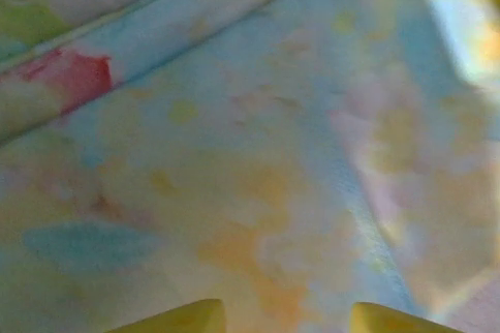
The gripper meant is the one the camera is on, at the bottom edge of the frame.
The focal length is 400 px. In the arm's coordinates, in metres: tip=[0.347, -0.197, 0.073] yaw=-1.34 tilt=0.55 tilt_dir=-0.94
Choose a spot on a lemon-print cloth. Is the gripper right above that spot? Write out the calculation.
Lemon-print cloth: pixel (275, 137)
Where the gripper would land: (209, 238)
Gap right in the picture ≈ 0.026 m
Gap up in the picture ≈ 0.033 m
Picture right, in the arm's axes = (cos(yaw), sin(yaw)) = (cos(-1.34), sin(-1.34)) = (0.229, -0.973)
Picture up, in the arm's axes = (-sin(yaw), cos(yaw)) = (0.973, 0.229)
Move = gap right × picture right + gap up × picture up = 0.026 × (0.229, -0.973) + 0.033 × (0.973, 0.229) = (0.038, -0.018) m
Target = tip + move = (0.347, -0.197) + (0.038, -0.018) = (0.385, -0.215) m
Length of the move = √(0.038² + (-0.018)²) = 0.042 m
Lined up (within 0.02 m)? 0.042 ≥ 0.02, so no
